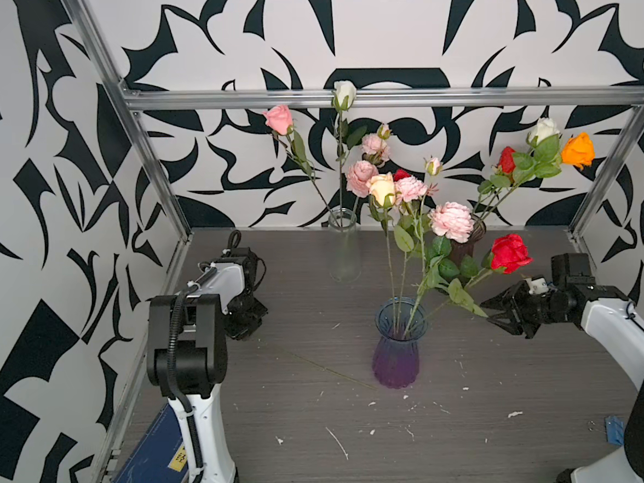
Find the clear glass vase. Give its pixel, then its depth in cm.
(344, 241), 104.7 cm
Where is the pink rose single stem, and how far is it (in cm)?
(294, 144), 89.1 cm
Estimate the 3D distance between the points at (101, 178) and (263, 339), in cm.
51.0
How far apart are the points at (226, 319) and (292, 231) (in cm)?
40.0
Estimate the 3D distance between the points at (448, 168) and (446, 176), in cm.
2.0
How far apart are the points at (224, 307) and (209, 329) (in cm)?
11.7
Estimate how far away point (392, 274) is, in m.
0.774
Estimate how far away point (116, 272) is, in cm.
95.8
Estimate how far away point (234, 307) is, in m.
0.860
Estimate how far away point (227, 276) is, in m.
0.708
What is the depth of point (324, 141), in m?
1.071
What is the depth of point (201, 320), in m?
0.570
